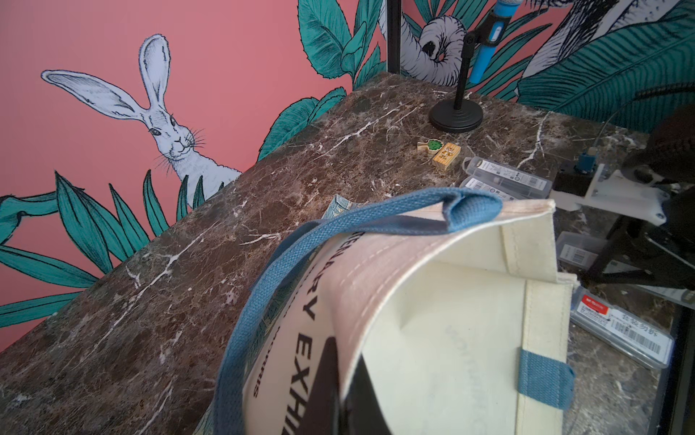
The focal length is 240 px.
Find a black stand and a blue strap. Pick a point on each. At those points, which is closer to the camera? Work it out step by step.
Black stand: pixel (454, 115), depth ≈ 57.3 cm
Blue strap: pixel (546, 376), depth ≈ 18.3 cm
Comparison: 18.3 < 57.3
Closer to the camera: blue strap
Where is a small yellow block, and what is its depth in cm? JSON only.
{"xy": [447, 154], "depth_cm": 51.2}
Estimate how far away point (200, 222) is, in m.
0.520
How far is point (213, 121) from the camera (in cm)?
50.3
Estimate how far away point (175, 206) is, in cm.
51.8
